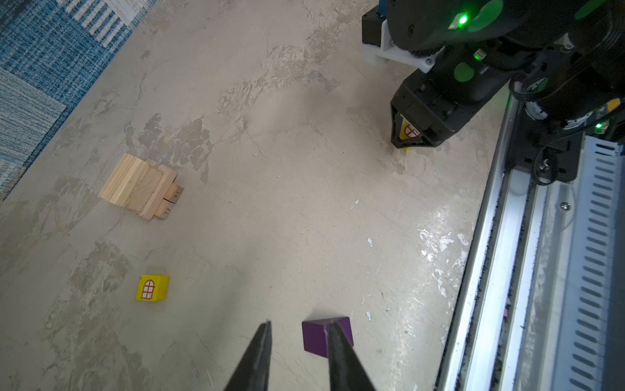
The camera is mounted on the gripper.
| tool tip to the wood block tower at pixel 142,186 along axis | 21 cm |
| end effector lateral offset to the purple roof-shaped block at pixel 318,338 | 2 cm right |
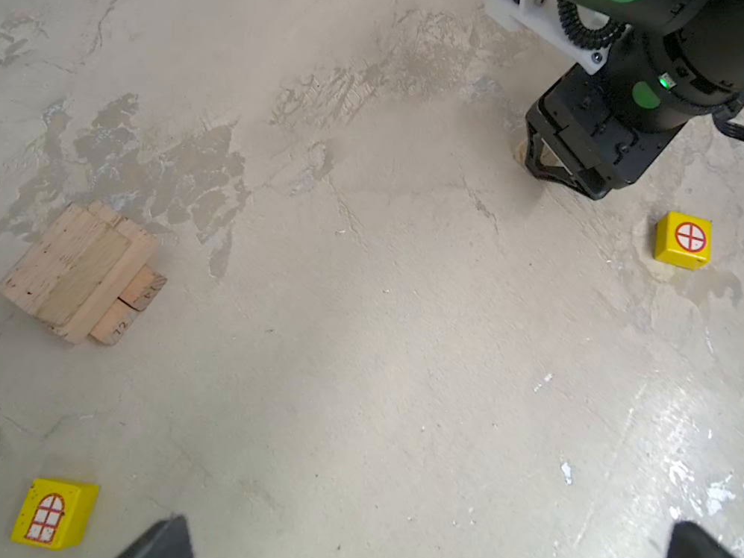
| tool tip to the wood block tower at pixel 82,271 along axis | 19 cm |
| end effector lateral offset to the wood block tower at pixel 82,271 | 20 cm left |
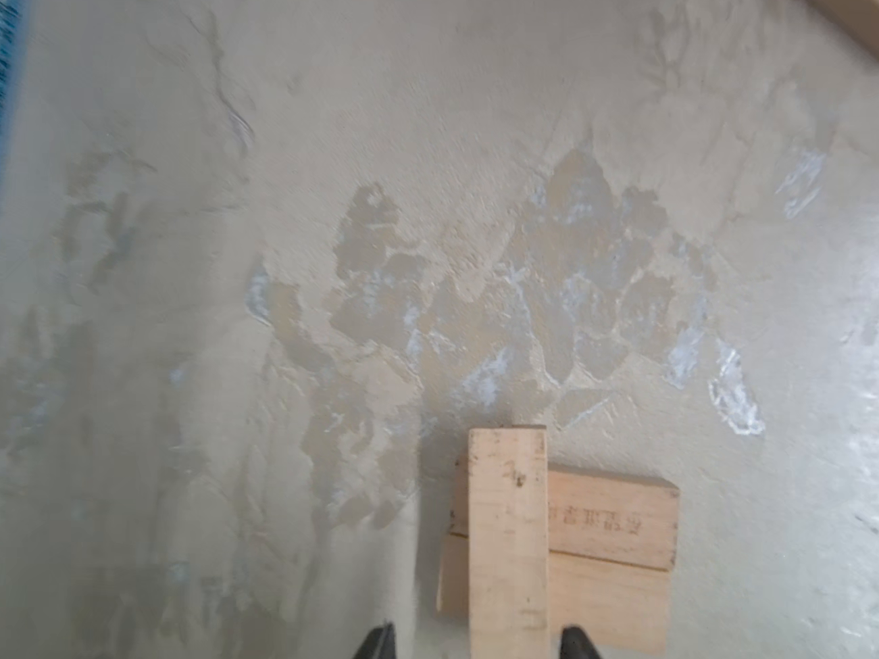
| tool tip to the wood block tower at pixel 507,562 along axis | 4 cm |
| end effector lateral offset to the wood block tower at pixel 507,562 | 1 cm right |
